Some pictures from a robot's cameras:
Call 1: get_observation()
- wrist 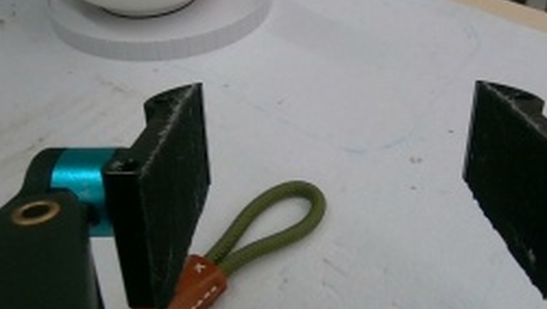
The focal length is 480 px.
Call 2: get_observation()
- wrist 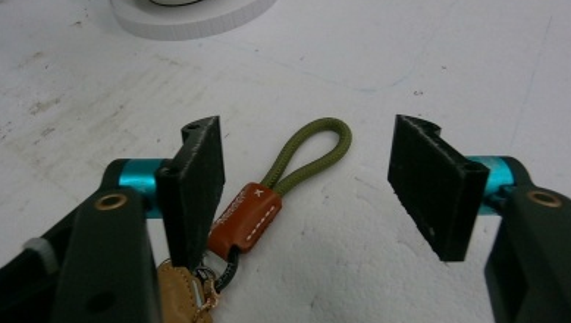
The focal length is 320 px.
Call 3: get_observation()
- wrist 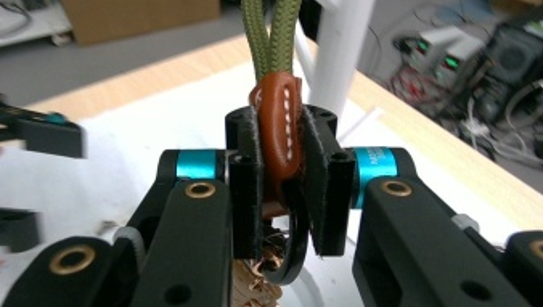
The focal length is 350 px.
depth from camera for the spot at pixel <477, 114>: ~137 cm
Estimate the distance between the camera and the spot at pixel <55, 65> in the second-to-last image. ~26 cm
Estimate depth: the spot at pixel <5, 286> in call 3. ~24 cm
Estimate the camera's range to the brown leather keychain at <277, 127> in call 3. ~10 cm
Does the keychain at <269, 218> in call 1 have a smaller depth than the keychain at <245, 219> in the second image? Nope
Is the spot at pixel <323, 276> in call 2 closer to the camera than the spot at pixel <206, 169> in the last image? Nope
